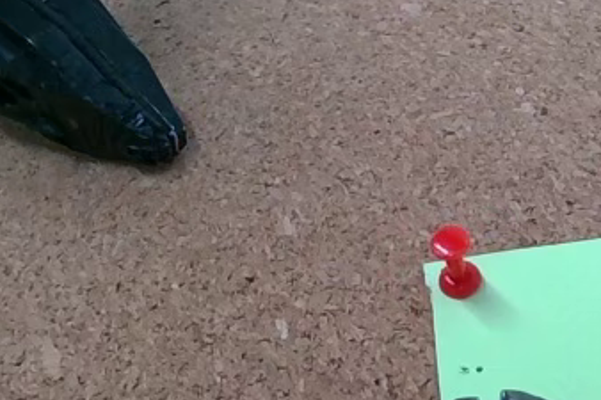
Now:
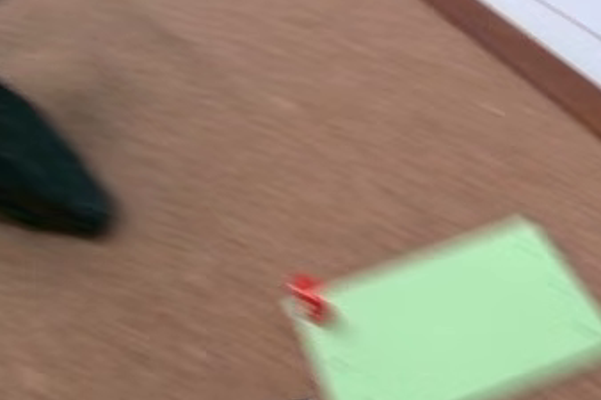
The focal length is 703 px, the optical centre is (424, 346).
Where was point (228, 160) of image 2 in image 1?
[336, 75]
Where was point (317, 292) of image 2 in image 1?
[461, 251]
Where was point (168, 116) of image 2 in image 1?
[260, 22]
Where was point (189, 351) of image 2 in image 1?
[271, 329]
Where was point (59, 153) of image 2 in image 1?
[111, 50]
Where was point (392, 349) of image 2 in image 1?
[576, 343]
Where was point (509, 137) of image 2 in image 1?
out of view
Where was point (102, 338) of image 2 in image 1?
[150, 304]
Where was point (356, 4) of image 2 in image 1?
out of view
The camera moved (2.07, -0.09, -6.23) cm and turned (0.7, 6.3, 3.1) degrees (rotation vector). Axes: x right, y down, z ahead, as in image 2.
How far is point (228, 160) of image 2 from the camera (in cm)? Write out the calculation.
In image 1: (336, 75)
Lens distortion: small
With the camera's turn undone = (336, 75) rotated by (-0.7, -6.3, -3.1) degrees = (242, 87)
Disparity in y = 87 - 160 = -73 px
Pixels from centre = 87 - 346 = -259 px
Depth = (focal length × move down - pixels from centre × move ahead) / disparity = (703 × (-0.09) - (-259) × (-6.23)) / (-73) = (-63.27 - 1613.57) / (-73) = -1676.84 / (-73) = 23.0 cm
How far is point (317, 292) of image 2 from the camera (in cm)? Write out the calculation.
In image 1: (461, 251)
Lens distortion: small
With the camera's turn undone = (461, 251) rotated by (-0.7, -6.3, -3.1) degrees = (379, 260)
Disparity in x = 379 - 317 = 62 px
Pixels from centre = 379 - 424 = -45 px
Depth = (focal length × move right - pixels from centre × move ahead) / disparity = (703 × 2.07 - (-45) × (-6.23)) / 62 = (1455.21 - 280.35) / 62 = 1174.86 / 62 = 18.9 cm
